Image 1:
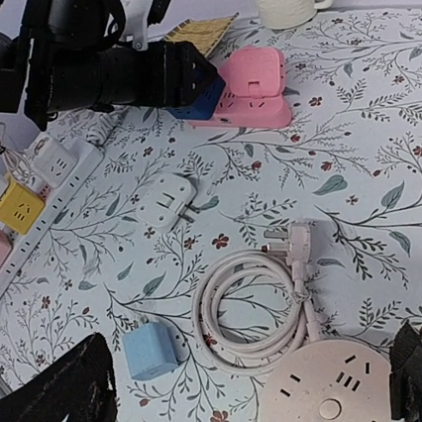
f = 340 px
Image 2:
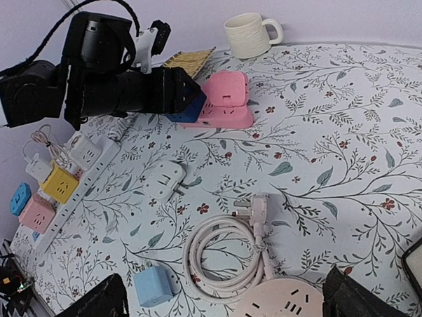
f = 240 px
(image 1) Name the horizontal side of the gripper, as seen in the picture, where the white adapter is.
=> left
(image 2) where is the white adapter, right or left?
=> left
